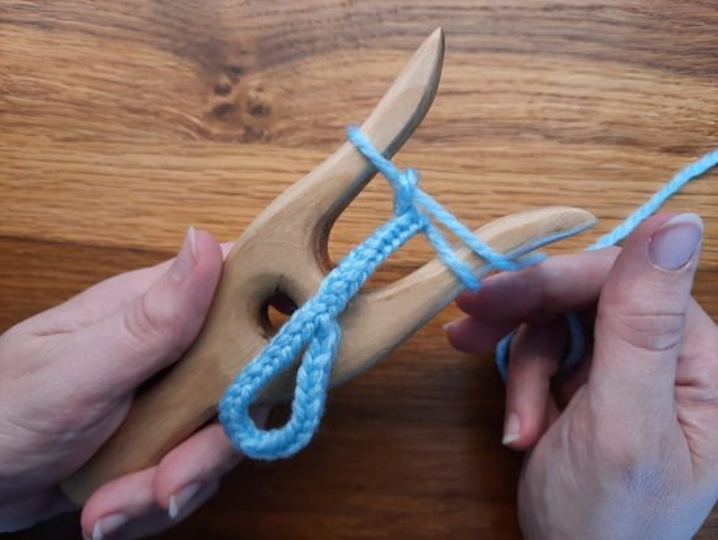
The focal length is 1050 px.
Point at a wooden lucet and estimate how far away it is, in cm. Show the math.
Pixel: (298, 276)
Edges: (67, 492), (443, 52)
Size in pixels = sqrt((443 - 67)^2 + (492 - 52)^2) = 579 px
Physical size: about 16.8 cm
Distance = focal length * physical size / size in pixels = 1050 * 16.8 / 579 = 30.5 cm
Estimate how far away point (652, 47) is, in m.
0.392
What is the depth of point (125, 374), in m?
0.318
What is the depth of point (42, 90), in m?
0.394
